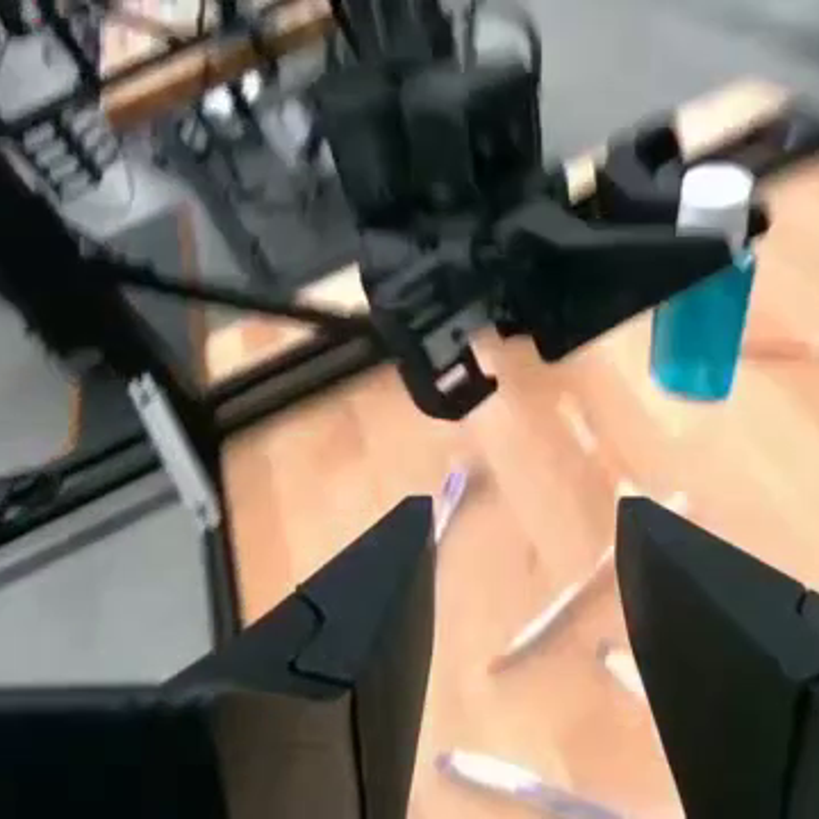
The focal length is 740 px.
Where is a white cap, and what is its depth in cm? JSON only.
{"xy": [720, 183], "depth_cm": 25.5}
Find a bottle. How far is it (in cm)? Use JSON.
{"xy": [699, 321], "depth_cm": 27.2}
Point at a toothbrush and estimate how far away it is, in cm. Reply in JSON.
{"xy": [492, 774], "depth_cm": 45.7}
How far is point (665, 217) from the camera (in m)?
0.27
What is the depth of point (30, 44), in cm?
179.4
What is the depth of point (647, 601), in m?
0.09
